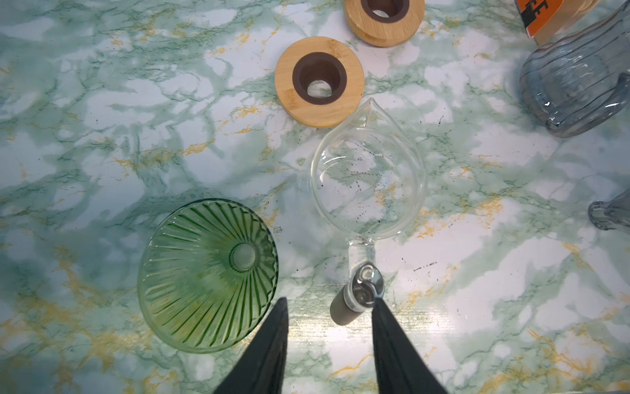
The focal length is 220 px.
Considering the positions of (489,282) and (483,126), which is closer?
(489,282)

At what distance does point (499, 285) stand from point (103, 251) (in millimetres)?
420

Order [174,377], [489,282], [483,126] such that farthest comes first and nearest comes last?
[483,126]
[489,282]
[174,377]

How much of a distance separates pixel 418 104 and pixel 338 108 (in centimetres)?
10.8

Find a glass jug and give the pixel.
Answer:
(368, 177)

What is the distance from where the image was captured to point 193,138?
250 millimetres

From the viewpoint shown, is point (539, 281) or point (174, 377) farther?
point (539, 281)

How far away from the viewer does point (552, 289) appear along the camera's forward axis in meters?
0.244

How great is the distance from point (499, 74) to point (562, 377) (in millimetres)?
328

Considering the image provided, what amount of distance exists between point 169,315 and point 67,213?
185mm

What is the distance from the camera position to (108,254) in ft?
0.736

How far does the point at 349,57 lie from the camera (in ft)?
0.825

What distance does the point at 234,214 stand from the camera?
0.169 m

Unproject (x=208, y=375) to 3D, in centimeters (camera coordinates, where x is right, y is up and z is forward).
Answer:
(-11.5, -17.3, 21.2)

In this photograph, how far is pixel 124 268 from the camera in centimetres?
22.3

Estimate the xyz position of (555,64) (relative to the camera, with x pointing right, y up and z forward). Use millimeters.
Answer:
(249, 120, 242)

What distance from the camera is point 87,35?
0.264 metres

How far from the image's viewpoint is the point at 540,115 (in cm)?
26.2
